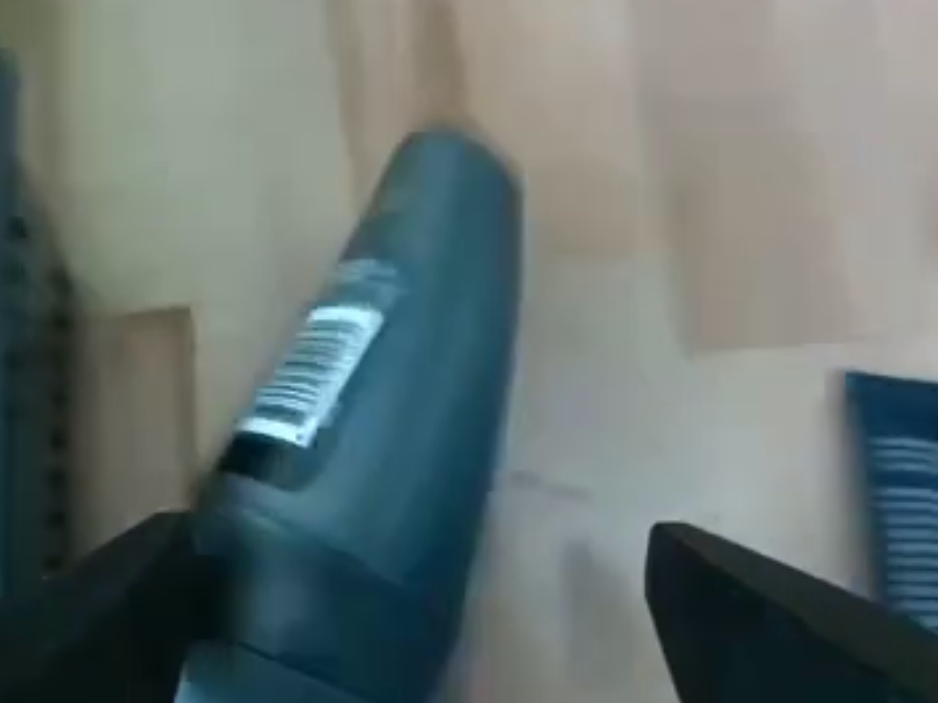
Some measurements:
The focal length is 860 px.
### How far is the grey oval tube at (365, 453) from the end effector fingertips? Answer in a sentence.
Distance is 15 mm.

